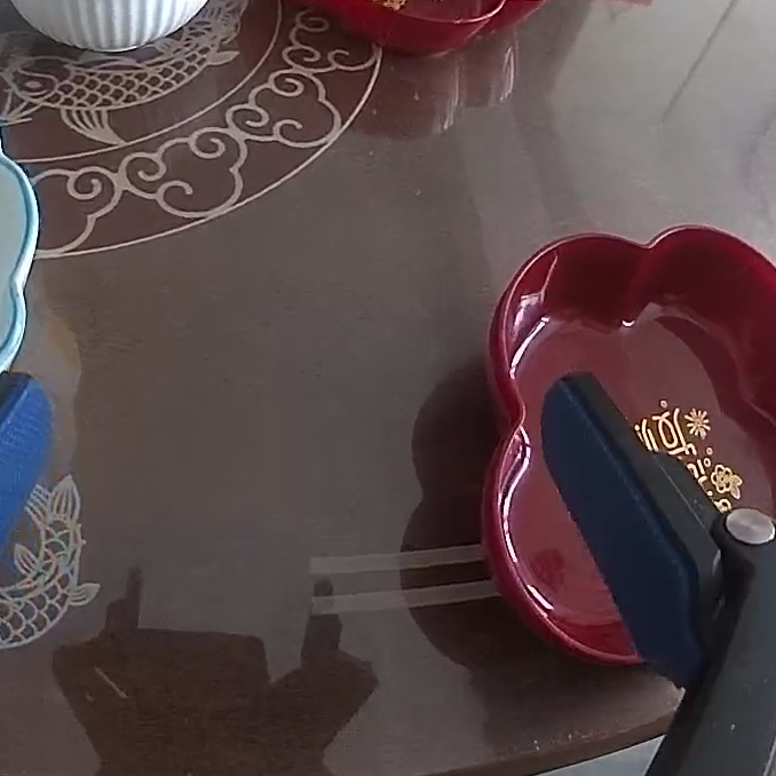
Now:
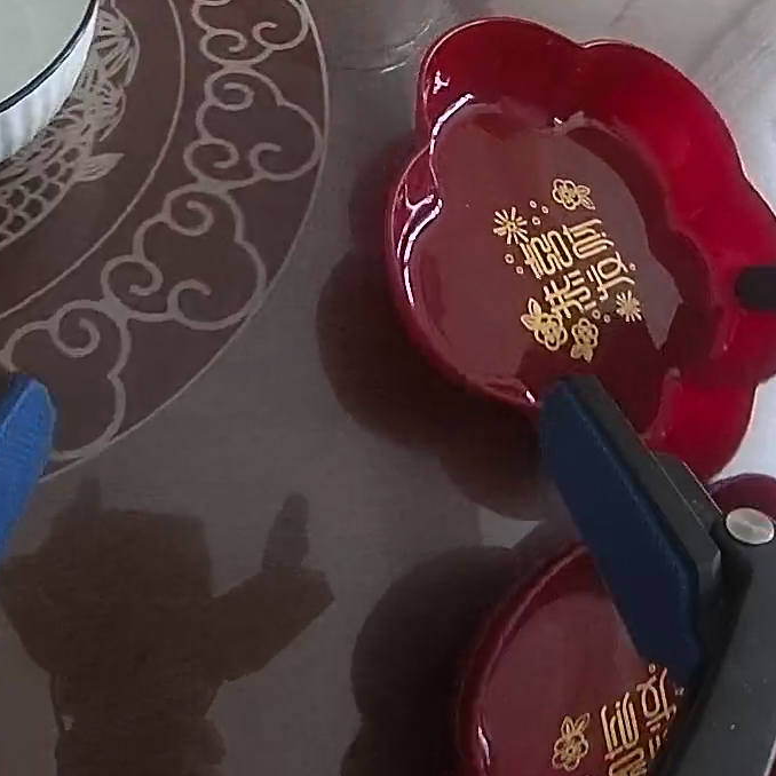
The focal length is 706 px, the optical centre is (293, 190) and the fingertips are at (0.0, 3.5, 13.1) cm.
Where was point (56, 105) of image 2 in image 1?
[196, 11]
